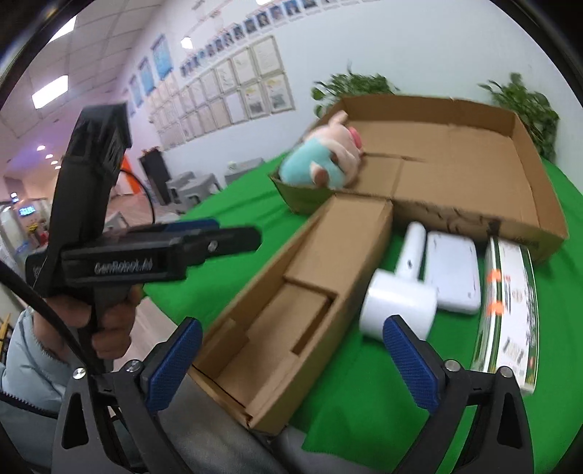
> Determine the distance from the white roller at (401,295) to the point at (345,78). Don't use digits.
One thousand three hundred ten millimetres.
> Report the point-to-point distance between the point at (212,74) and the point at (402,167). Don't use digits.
Two thousand one hundred fifty-three millimetres.
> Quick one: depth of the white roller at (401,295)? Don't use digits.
One hundred sixty-nine millimetres.
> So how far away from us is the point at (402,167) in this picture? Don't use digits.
Three hundred fifty-nine millimetres.
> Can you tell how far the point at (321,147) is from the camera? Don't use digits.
Three hundred twenty-six millimetres.
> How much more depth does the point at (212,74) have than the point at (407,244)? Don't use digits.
One thousand three hundred three millimetres.
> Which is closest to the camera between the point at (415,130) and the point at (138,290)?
The point at (138,290).
